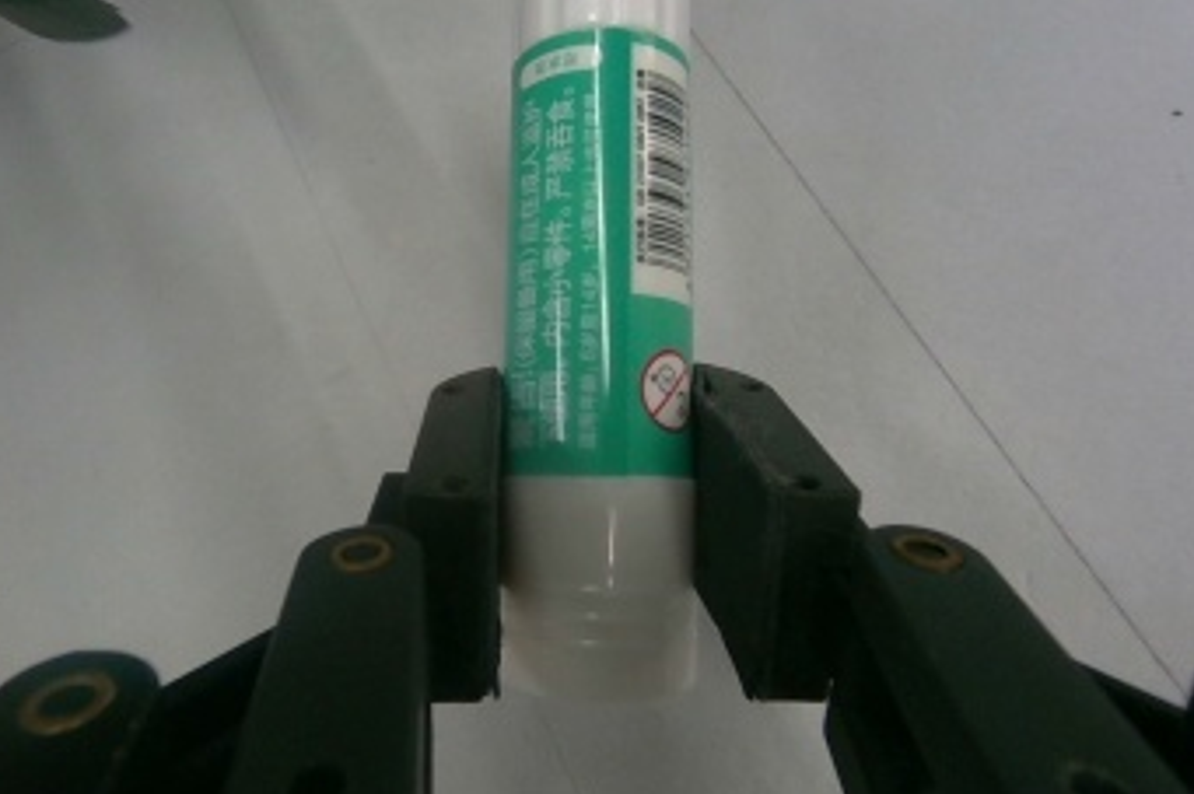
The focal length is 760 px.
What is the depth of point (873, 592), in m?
0.064
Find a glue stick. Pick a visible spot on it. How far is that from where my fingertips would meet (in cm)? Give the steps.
Where the fingertips would meet: pixel (586, 445), depth ≈ 11.2 cm
Glue stick: pixel (597, 369), depth ≈ 7.9 cm
Ahead = object depth - fingertip depth = 7.9 - 11.2 = -3.3 cm
Right of the fingertips ≈ -0.2 cm
Down from the fingertips ≈ -1.0 cm
Total distance = sqrt(ahead^2 + right^2 + down^2) = sqrt((-3.3)^2 + (-0.2)^2 + (-1.0)^2) = 3.5 cm
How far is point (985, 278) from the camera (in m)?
0.136
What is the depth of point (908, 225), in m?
0.142
